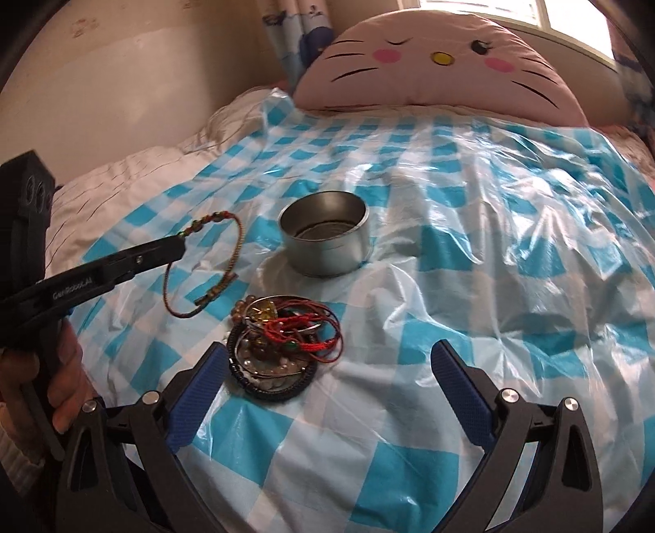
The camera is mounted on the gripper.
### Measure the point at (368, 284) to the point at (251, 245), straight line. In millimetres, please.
155 mm

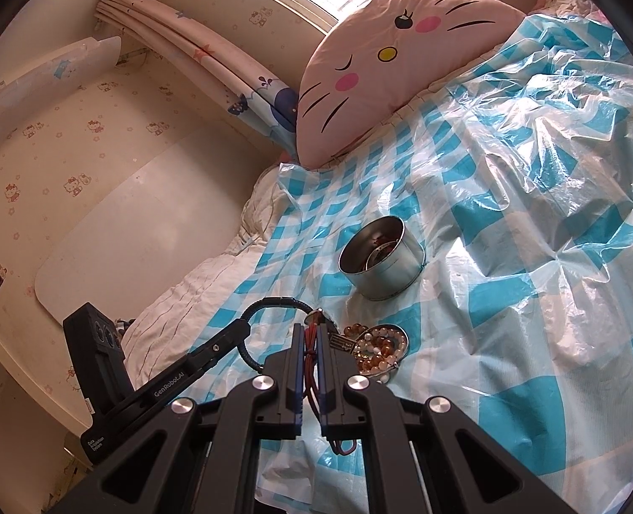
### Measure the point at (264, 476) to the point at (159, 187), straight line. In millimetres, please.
1118 mm

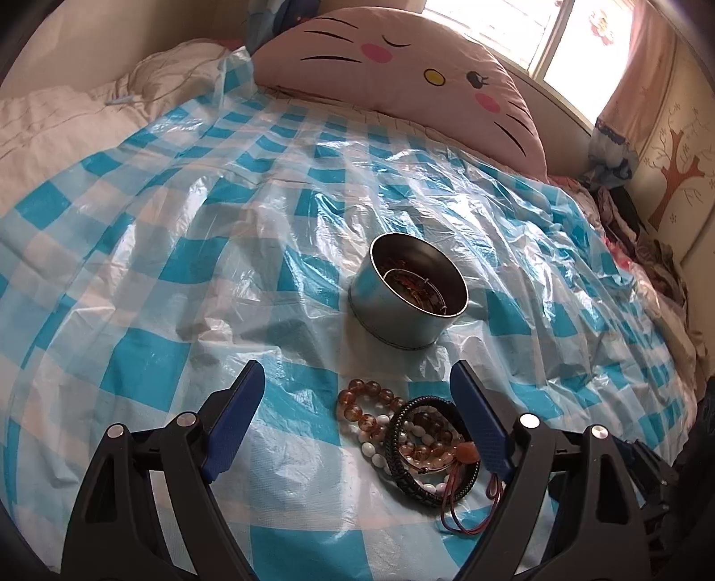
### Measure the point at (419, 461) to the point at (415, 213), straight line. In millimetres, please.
308 mm

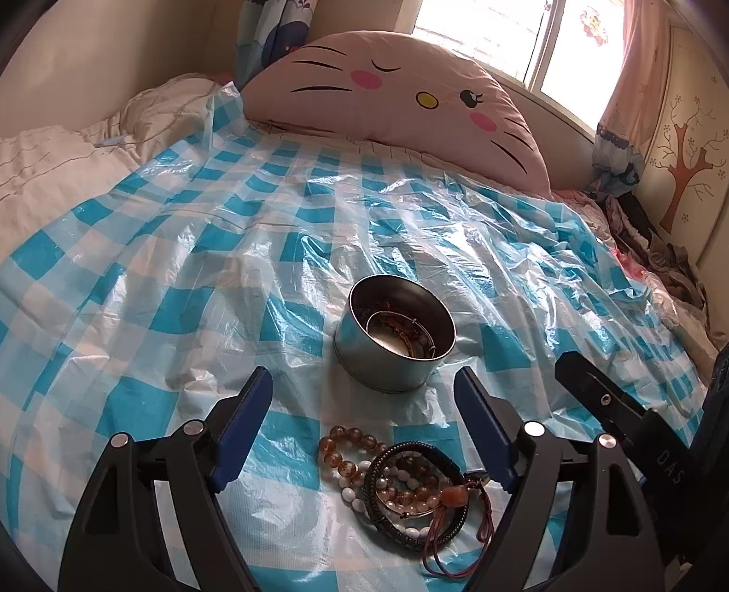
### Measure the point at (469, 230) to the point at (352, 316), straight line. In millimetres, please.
340 mm

